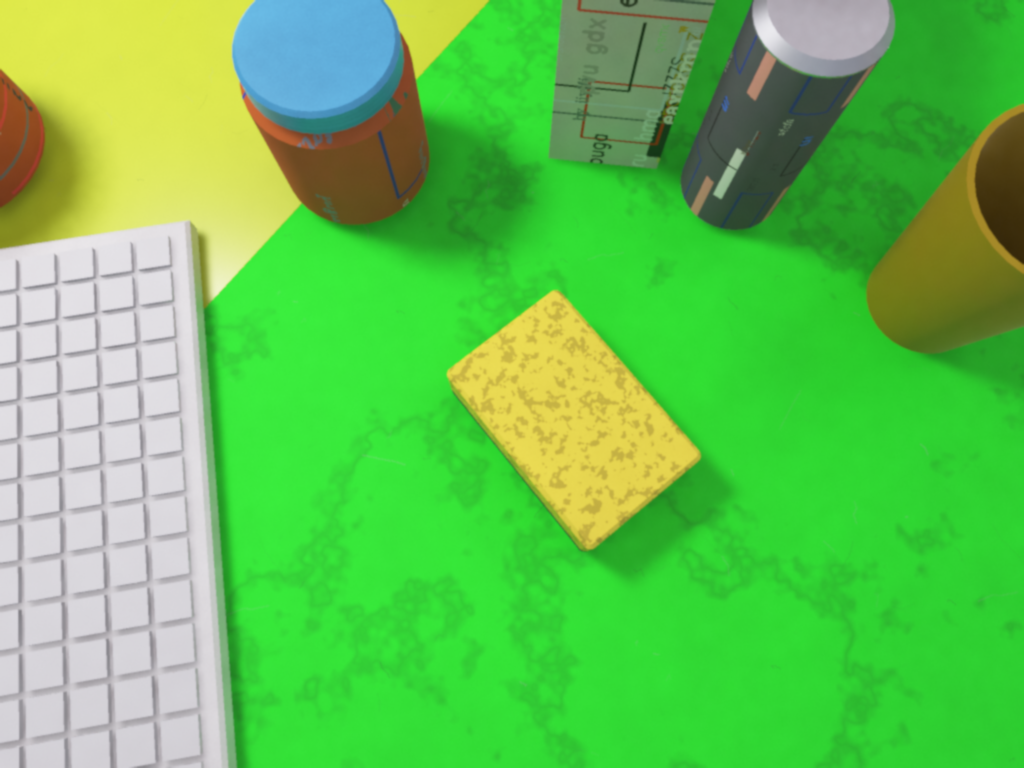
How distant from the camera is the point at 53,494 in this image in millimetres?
352

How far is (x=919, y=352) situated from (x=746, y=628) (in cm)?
16.6

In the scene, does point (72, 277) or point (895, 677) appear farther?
point (72, 277)

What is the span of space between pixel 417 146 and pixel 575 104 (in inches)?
3.12

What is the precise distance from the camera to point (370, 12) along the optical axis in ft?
1.058

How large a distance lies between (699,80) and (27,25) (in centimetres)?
38.4

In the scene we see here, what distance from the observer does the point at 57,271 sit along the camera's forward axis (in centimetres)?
38.2

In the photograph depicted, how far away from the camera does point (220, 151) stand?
1.363 ft

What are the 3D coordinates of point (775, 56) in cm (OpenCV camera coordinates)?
(9.7, -12.1, 28.0)

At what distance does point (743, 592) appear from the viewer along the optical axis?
0.358m

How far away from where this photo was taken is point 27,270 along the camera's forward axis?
0.380 m

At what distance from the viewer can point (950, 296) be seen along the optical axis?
0.322 meters

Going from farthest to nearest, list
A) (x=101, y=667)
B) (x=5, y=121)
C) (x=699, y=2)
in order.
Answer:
(x=5, y=121)
(x=101, y=667)
(x=699, y=2)

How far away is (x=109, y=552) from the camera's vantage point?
345 mm

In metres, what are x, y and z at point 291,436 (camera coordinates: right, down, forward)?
(-0.109, 0.026, 0.376)

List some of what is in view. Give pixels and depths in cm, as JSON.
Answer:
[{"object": "jar", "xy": [335, 103], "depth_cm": 31.1}, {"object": "can", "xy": [779, 102], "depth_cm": 29.8}]

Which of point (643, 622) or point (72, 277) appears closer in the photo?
point (643, 622)

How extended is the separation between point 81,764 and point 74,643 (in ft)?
0.164
